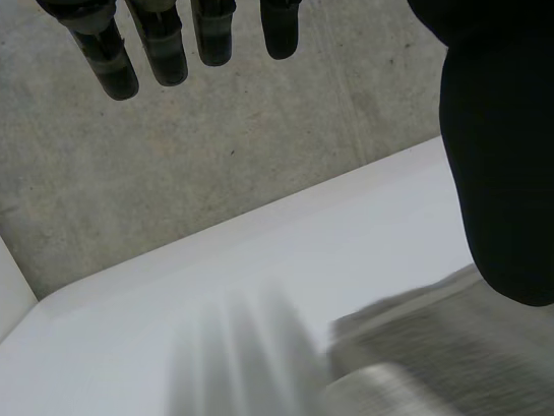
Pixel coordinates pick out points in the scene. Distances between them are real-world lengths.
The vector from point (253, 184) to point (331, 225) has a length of 20.1 cm.
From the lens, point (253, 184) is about 66.1 cm away.
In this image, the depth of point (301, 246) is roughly 47.0 cm.
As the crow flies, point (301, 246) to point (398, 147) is 33.5 cm.
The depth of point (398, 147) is 70.2 cm.
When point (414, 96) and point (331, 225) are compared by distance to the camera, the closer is point (331, 225).
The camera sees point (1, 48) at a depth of 55.9 cm.
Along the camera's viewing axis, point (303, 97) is 65.2 cm out.
